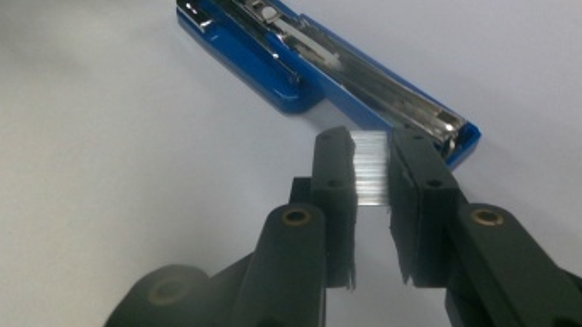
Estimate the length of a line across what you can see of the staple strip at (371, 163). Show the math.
Actual size ~ 2.0 cm
Opposite edges: (368, 131), (375, 205)
Size in the image = sqrt((375 - 368)**2 + (205 - 131)**2) = 74 px
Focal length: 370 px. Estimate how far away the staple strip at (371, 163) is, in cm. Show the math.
Distance = focal length * actual size / size in the image = 370 * 2.0 / 74 = 10.0 cm
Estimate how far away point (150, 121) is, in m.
0.201
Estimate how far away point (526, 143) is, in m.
0.175
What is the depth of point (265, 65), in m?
0.206
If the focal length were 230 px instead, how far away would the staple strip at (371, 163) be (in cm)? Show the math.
Distance = focal length * actual size / size in the image = 230 * 2.0 / 74 = 6.2 cm
